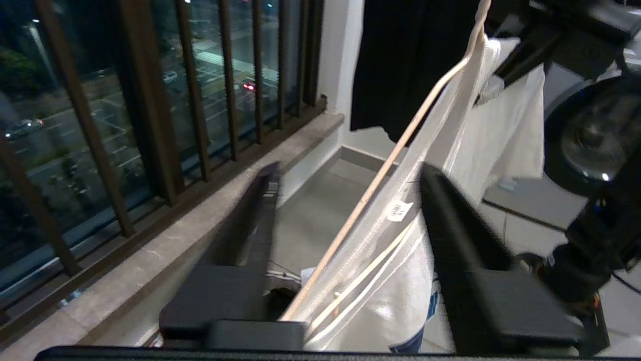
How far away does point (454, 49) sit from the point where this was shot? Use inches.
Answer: Its depth is about 26.5 in.
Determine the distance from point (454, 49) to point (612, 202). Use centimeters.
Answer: Approximately 39.7 cm.
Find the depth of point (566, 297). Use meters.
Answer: 0.548 m from the camera.
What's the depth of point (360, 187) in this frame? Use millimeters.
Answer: Its depth is about 1519 mm.
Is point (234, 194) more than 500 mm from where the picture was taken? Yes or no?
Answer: Yes.
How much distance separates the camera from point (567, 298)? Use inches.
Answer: That's 21.6 in.
